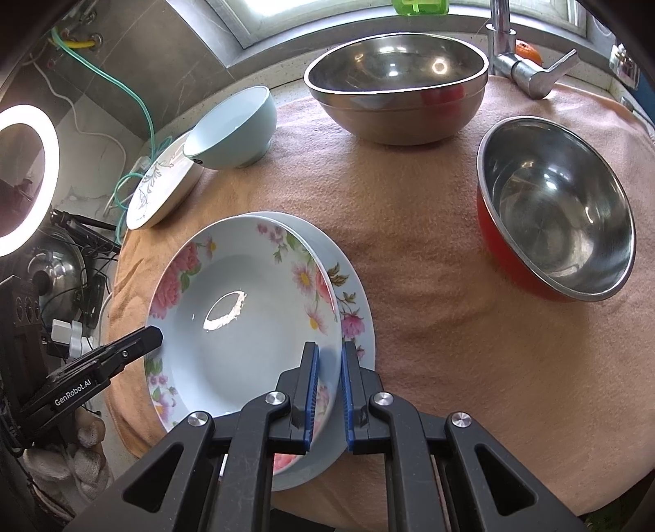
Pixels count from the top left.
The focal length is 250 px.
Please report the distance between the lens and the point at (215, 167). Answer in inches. I'd say 8.6 inches.
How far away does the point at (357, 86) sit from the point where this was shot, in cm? It's 17.2 centimeters away.
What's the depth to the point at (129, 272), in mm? Approximately 287 millimeters.
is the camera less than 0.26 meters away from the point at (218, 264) Yes
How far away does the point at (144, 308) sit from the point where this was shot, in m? The depth is 0.253 meters.
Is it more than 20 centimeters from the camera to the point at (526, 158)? No
